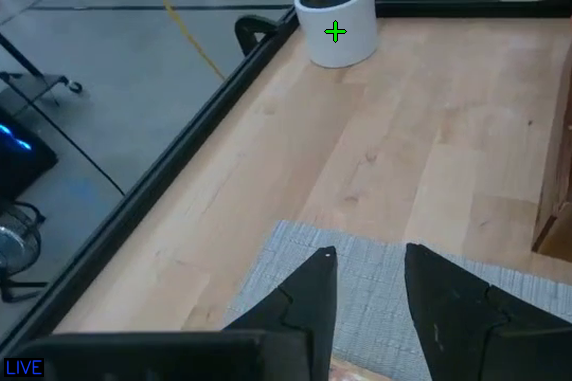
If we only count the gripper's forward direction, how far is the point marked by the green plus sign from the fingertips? About 0.339 m along the axis.
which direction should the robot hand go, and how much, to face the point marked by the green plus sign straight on Shift 0.012 m left and 0.098 m up.
